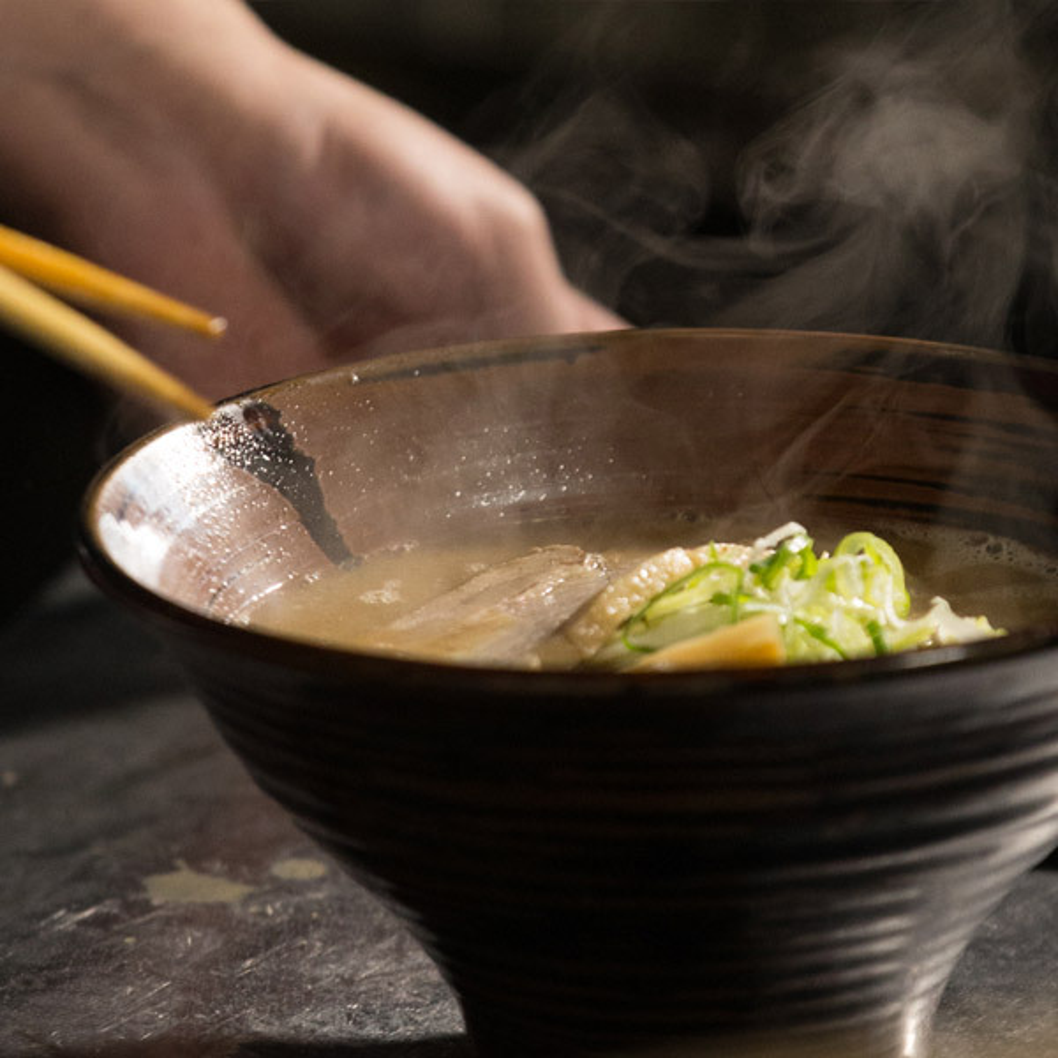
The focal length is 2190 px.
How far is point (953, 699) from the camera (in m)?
0.28
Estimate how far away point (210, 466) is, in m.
0.38
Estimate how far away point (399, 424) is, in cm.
41.9
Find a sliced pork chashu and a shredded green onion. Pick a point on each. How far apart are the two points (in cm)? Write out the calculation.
Sliced pork chashu: at (501, 609), depth ≈ 38.4 cm
Shredded green onion: at (797, 600), depth ≈ 34.6 cm
Gap across the image ≈ 4.7 cm
Depth gap = 38.4 - 34.6 = 3.8 cm
Distance = √(gap across the image² + depth gap²) = √(4.7² + 3.8²) = 6.0 cm
